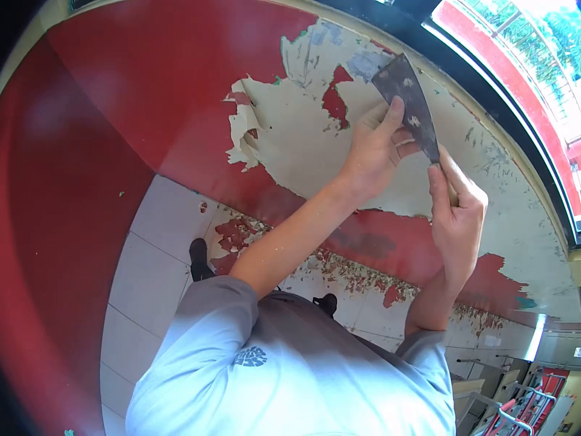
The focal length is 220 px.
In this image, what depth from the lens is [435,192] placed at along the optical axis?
0.195 metres

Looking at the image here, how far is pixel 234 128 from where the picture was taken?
1.234 ft

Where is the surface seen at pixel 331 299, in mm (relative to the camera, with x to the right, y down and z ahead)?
(273, 556, 1424)

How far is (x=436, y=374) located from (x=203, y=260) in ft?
4.364

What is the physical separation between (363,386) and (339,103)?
1.212 feet

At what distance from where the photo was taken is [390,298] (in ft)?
4.845

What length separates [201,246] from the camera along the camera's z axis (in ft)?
4.346

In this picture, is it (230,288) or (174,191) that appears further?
(174,191)

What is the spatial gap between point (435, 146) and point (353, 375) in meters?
0.282

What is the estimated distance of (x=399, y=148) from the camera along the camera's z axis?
0.248 m

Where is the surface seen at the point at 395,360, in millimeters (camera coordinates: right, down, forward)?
(167, 236, 281)

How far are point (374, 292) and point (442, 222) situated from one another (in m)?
1.477

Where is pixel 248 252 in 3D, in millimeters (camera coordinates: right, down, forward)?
(-61, 49, 316)

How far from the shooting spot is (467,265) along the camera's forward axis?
0.631 feet

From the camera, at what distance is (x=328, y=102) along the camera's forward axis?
285 mm

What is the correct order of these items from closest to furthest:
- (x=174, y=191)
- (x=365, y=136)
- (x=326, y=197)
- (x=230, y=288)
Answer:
(x=365, y=136), (x=326, y=197), (x=230, y=288), (x=174, y=191)

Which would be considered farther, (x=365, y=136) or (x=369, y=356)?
(x=369, y=356)

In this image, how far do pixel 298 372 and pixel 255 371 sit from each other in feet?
0.158

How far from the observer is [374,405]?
0.166 meters

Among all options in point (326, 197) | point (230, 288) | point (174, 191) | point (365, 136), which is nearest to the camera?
point (365, 136)

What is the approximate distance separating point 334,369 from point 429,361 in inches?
6.66

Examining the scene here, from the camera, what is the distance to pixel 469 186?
0.554 ft
